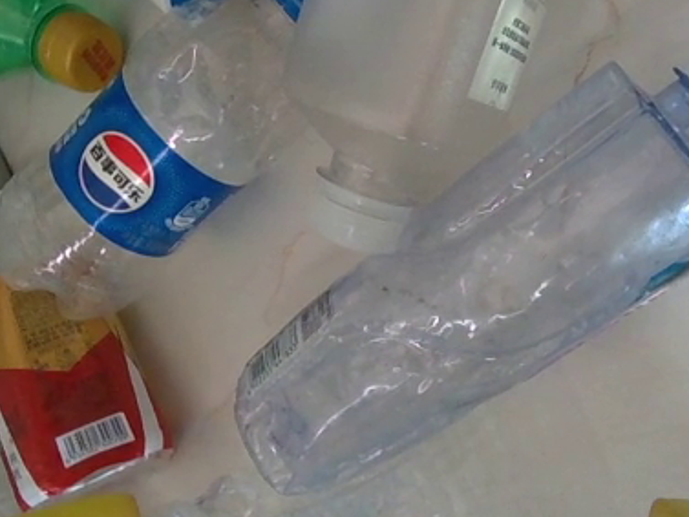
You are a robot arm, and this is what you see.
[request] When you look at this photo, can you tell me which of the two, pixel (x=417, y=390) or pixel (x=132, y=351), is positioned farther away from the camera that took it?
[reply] pixel (x=132, y=351)
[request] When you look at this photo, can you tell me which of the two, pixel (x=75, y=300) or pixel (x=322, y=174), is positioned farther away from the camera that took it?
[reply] pixel (x=75, y=300)
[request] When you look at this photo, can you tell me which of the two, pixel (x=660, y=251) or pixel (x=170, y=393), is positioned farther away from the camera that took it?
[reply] pixel (x=170, y=393)
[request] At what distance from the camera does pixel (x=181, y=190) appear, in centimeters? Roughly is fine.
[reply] 24 centimeters
